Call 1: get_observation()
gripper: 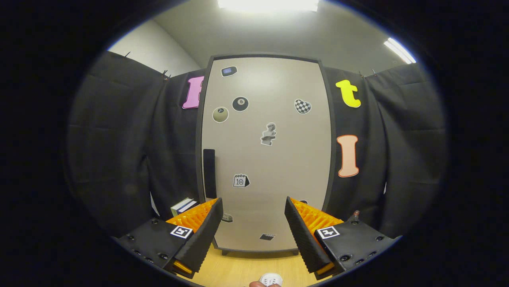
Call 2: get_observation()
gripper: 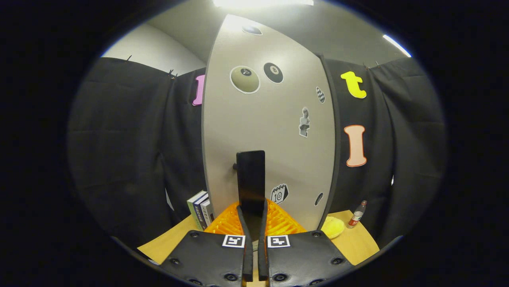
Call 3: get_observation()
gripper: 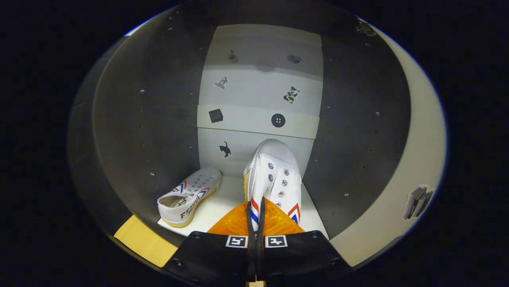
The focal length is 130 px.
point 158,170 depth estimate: 24 cm
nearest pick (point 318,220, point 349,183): point 349,183
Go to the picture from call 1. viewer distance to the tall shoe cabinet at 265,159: 32 cm
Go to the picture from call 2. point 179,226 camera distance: 27 cm
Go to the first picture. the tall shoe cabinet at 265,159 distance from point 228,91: 23 cm
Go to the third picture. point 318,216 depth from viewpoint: 28 cm
